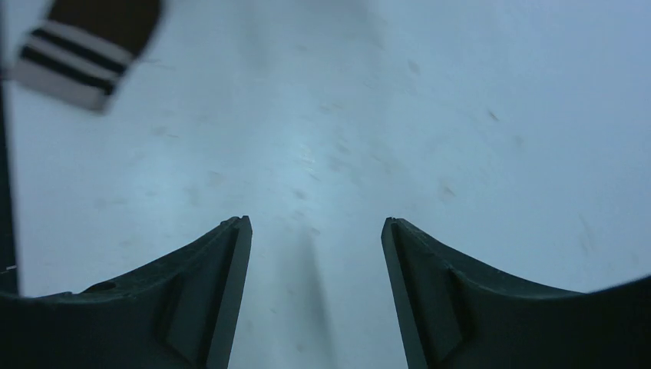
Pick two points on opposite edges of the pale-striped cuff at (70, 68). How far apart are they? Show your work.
Real size ≈ 5.9 cm
Edge pixels: (57, 98), (86, 32)
Apparent size = √((86 - 57)² + (98 - 32)²) = 72 px
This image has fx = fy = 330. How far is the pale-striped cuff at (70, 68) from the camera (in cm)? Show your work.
Distance = focal length · real size / apparent size = 330 · 5.9 / 72 = 27.0 cm
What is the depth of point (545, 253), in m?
0.32
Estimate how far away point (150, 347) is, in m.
0.06
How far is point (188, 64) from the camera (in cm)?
28.7
